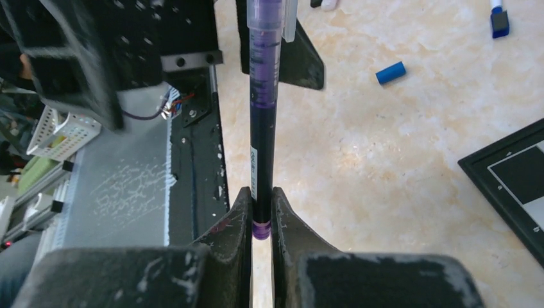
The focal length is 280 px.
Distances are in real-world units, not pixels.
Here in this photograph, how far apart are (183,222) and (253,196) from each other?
33.5 centimetres

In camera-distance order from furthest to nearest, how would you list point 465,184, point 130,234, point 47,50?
point 130,234 → point 465,184 → point 47,50

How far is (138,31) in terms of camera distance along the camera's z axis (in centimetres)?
14.8

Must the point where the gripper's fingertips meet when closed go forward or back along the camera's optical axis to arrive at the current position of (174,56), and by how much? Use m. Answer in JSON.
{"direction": "forward", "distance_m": 0.022}

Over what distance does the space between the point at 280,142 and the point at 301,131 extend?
0.03m

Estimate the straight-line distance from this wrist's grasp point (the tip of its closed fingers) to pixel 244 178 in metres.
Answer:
0.25

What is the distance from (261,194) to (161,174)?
432 mm

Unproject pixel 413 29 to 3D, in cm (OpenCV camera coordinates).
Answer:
(17.4, -15.6, 33.8)

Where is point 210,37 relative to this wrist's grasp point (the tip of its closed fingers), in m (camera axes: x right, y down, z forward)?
(-0.037, -0.099, 0.034)

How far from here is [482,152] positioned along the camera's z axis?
0.23m

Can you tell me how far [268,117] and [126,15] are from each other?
0.10 m

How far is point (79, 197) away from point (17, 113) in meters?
3.51

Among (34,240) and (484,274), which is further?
(34,240)

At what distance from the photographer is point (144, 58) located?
0.505 ft

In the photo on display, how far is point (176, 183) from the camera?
1.544 ft

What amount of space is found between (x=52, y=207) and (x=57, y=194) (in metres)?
0.09

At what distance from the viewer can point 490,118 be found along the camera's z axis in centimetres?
25.6

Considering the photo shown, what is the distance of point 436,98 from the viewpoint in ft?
0.95

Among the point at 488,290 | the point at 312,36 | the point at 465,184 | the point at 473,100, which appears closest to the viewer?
the point at 488,290

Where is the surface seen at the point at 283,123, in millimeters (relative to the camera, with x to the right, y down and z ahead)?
(16, -46, 398)

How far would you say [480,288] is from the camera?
21.5 cm

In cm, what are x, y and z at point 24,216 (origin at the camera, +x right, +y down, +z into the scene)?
(-70.7, 17.3, 78.3)

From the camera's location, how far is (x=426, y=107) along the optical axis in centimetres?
29.3

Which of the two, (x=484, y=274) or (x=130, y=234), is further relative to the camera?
(x=130, y=234)

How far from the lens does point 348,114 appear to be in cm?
34.4

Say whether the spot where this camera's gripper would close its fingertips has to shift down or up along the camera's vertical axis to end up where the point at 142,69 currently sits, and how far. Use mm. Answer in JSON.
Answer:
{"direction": "up", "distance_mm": 69}

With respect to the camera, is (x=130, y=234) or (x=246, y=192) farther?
(x=130, y=234)
